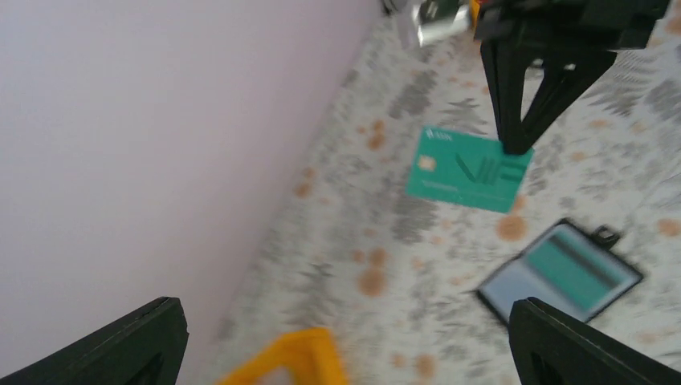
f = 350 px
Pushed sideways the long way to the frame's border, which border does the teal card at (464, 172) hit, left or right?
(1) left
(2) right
1
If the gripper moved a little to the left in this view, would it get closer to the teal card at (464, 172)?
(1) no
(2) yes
1
